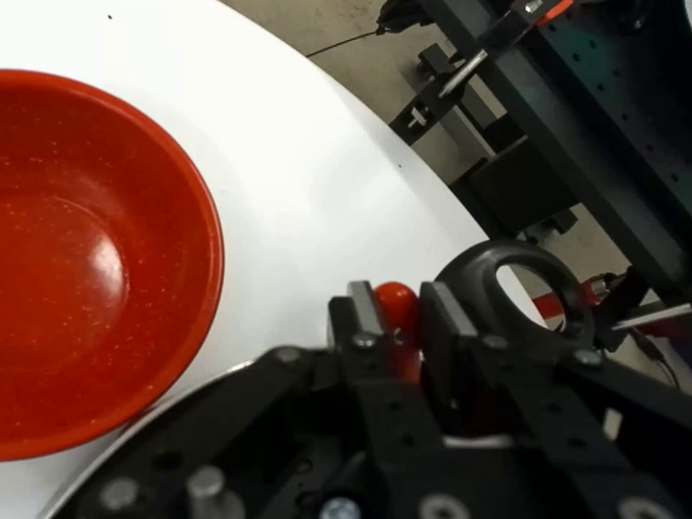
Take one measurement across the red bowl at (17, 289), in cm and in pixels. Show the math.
True size ≈ 15.9 cm
Edges: (29, 75), (29, 457)
Size in pixels = 457 − 75 = 382 px
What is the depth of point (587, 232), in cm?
144.8
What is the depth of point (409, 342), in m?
0.170
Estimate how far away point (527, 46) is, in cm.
34.7
